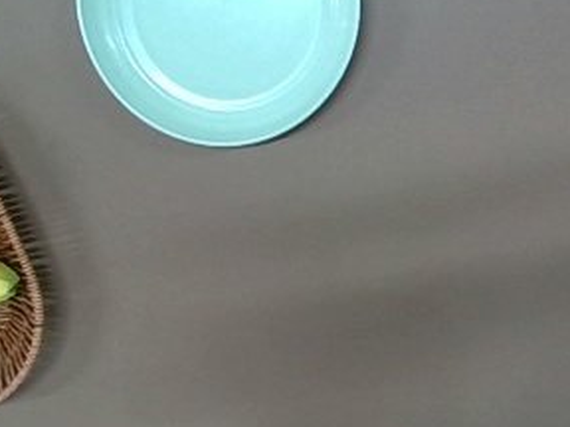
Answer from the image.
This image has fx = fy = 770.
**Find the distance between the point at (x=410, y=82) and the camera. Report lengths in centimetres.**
54.7 cm

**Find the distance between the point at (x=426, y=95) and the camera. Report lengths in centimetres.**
54.8 cm

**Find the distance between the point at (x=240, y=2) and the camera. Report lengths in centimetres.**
54.7 cm

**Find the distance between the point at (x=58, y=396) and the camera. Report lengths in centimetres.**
66.1 cm

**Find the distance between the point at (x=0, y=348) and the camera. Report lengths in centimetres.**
64.2 cm

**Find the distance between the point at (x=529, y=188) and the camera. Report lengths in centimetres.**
55.4 cm

